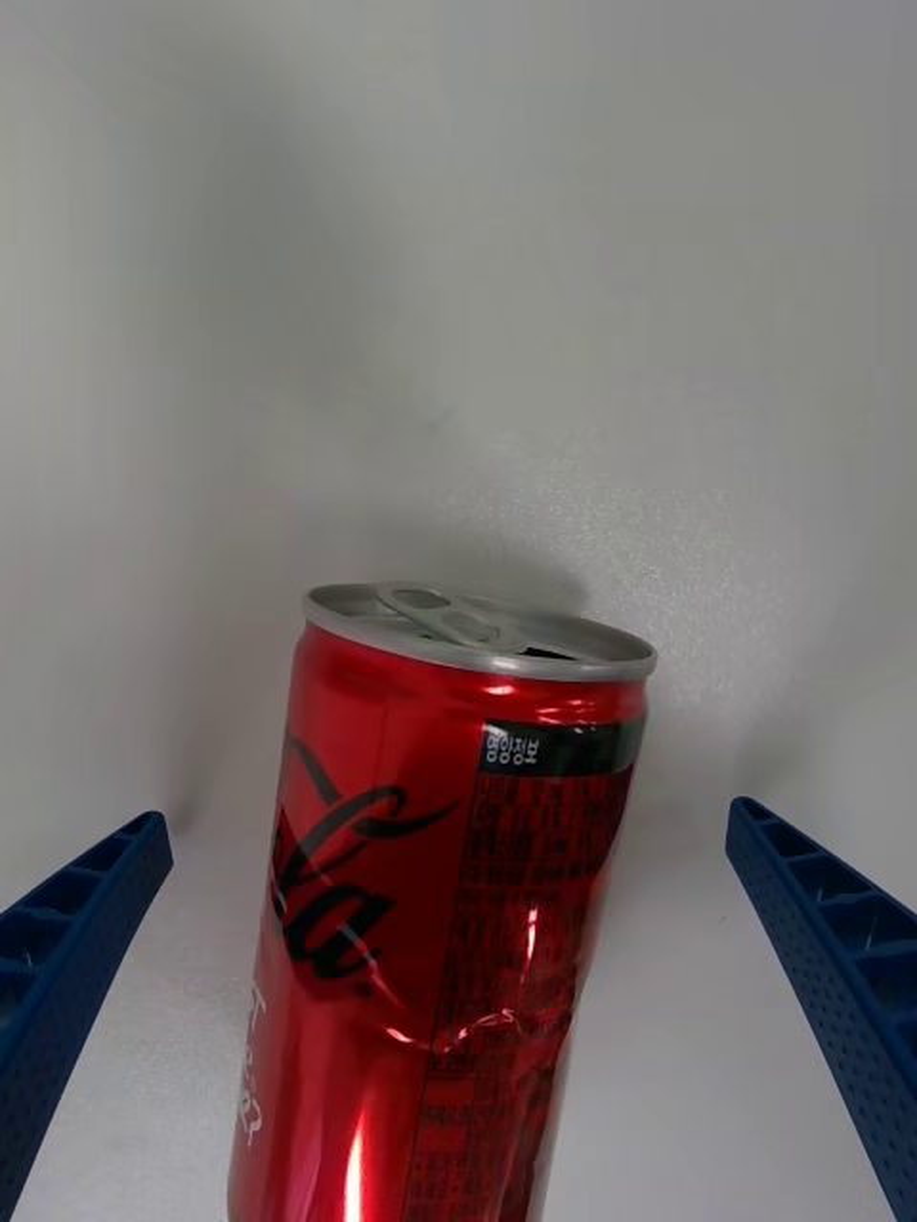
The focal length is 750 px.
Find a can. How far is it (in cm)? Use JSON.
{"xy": [447, 821], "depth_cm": 8.9}
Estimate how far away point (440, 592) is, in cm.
12.8
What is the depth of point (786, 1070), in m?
0.149
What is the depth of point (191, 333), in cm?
12.8
